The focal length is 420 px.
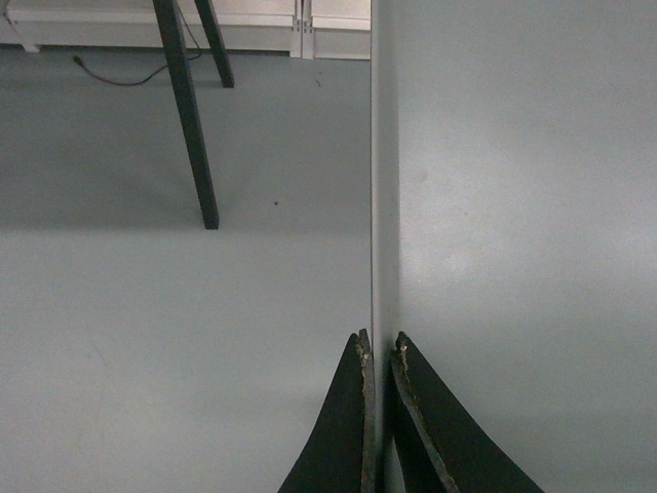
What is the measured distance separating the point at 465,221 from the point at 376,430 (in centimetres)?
6.2

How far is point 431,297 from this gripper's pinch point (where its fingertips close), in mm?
23

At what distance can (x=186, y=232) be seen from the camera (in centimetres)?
107.5

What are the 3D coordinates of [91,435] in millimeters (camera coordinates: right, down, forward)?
(-511, 377, 854)

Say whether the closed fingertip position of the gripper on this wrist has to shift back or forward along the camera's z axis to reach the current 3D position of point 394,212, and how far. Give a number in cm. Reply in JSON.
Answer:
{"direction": "forward", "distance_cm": 2.1}

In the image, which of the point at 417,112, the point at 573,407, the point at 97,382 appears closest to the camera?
the point at 573,407

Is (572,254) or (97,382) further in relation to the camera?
(97,382)

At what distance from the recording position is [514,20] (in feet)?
0.443

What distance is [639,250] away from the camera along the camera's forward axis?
0.118 meters

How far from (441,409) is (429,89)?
3.79 inches

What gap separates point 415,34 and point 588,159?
0.065 m

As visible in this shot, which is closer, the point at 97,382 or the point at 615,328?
the point at 615,328

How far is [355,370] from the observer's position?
8.1cm

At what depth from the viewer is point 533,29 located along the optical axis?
0.441 ft

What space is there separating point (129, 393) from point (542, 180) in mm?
983

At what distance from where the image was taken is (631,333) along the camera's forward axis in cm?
11.2

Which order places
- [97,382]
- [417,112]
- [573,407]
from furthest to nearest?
[97,382] → [417,112] → [573,407]

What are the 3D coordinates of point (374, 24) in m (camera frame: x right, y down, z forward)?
(0.011, -0.069, 0.123)

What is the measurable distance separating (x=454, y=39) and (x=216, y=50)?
3.932 feet

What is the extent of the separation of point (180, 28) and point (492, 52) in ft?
2.676

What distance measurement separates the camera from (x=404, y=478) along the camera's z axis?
0.083 m

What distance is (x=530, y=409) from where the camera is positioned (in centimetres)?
10.3

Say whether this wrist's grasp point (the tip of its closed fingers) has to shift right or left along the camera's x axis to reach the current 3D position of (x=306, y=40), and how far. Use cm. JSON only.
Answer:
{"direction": "left", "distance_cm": 11.3}

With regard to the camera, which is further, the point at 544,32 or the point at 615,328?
the point at 544,32

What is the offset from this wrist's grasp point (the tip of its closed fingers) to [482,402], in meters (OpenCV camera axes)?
(0.029, 0.016, 0.009)

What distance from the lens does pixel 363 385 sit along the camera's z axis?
7.8 centimetres

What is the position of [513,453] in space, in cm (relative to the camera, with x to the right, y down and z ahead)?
(3.4, 3.9, 8.1)
